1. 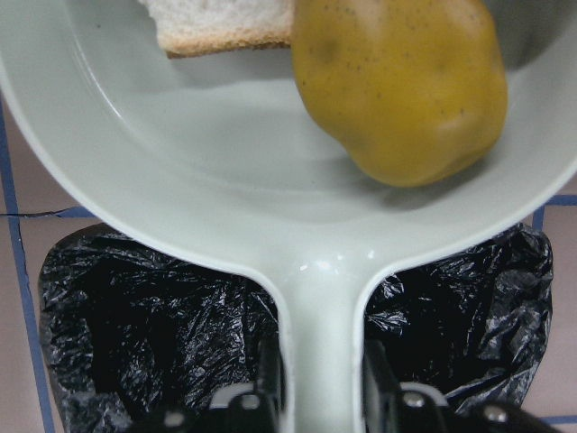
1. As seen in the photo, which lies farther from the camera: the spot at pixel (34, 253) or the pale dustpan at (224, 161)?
The farther one is the spot at pixel (34, 253).
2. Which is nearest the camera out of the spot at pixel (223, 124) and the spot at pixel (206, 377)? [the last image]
The spot at pixel (223, 124) is in front.
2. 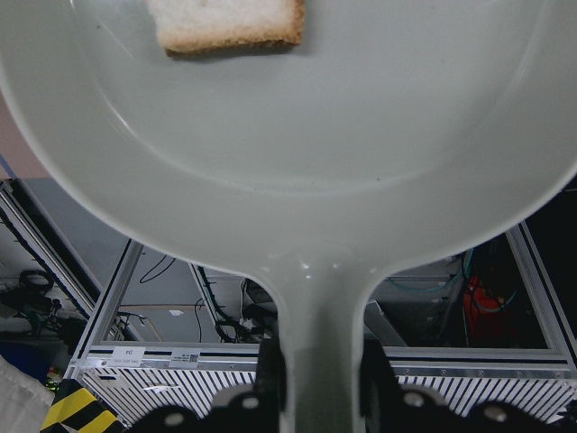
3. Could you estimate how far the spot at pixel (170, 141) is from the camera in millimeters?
About 187 millimeters.
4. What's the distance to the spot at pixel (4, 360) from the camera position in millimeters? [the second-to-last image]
About 402 millimeters.
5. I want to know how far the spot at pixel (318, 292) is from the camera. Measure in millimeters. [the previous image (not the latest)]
That's 146 millimeters.
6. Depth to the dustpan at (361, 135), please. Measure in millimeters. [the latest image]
I'd estimate 190 millimeters.
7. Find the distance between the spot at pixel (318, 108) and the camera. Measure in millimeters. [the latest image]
The depth is 188 millimeters.
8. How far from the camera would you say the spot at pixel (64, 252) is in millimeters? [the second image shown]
The camera is 1919 millimeters from the spot at pixel (64, 252).
